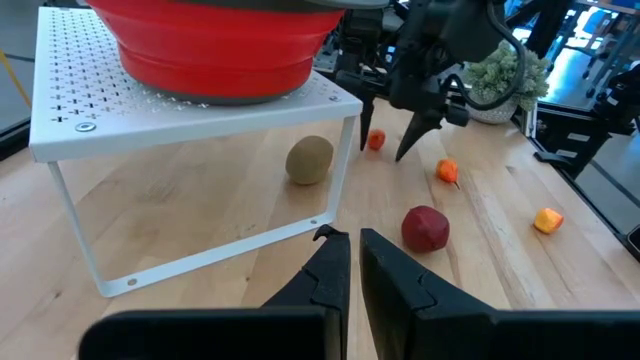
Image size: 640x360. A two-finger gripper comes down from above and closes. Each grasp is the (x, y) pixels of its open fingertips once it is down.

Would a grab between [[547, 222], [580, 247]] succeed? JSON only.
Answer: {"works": false, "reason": "finger_hits_object"}

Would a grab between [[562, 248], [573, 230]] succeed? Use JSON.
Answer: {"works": false, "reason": "misses"}

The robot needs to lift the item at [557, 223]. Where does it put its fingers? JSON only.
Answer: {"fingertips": [[529, 207], [560, 246]]}

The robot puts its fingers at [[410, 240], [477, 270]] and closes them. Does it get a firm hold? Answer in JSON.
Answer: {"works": false, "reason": "finger_hits_object"}

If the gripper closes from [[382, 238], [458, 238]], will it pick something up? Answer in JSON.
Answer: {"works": true}

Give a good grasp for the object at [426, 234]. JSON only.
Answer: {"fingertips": [[390, 224], [453, 253]]}

